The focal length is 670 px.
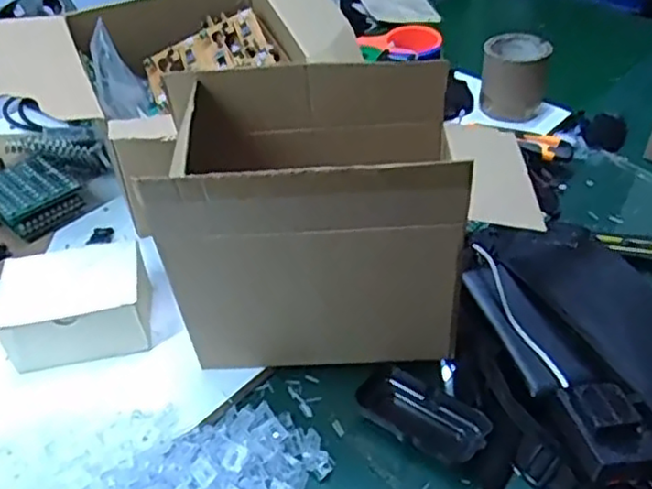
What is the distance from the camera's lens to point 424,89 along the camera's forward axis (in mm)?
527

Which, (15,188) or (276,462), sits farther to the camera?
(15,188)

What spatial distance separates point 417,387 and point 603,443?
0.150 m

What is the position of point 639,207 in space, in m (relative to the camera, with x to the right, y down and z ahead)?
(0.378, -0.045, 0.812)

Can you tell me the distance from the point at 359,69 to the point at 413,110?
2.37 inches

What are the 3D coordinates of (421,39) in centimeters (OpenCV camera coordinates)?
(13.1, -28.0, 92.3)

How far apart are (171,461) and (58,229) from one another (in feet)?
1.141

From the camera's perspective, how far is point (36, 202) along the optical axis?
724mm

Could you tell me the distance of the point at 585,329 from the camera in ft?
1.921

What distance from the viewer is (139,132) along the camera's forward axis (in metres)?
0.582

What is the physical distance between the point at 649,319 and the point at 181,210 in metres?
0.414

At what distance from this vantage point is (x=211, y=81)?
53.3 cm

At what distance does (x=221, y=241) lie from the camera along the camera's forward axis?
47.5 centimetres

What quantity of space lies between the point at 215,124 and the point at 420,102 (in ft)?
0.550

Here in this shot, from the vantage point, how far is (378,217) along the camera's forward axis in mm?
464

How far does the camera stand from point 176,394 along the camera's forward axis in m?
0.587

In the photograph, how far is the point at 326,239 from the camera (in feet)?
1.572

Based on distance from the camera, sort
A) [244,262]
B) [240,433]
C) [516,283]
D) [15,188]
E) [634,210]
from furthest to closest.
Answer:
[634,210]
[15,188]
[516,283]
[240,433]
[244,262]

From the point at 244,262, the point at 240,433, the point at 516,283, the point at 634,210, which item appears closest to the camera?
the point at 244,262

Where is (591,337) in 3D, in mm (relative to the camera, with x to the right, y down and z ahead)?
(227, 80, 577)

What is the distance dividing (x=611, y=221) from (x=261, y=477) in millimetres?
497

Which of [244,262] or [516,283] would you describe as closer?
[244,262]
